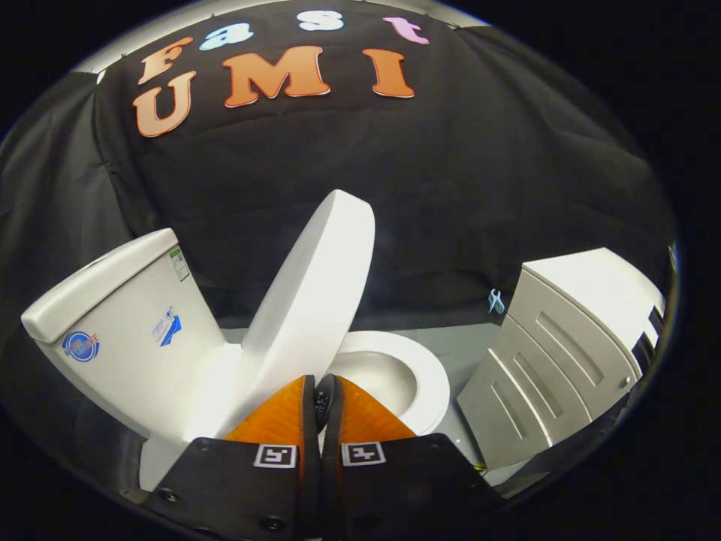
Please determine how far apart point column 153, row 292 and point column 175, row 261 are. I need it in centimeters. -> ~12.6 cm
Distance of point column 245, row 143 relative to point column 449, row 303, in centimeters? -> ~133.7 cm
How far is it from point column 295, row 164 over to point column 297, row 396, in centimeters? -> ~93.8 cm
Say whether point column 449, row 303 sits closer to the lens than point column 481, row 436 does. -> No
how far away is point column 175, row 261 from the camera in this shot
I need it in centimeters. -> ~41.4 cm
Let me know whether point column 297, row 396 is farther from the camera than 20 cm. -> No
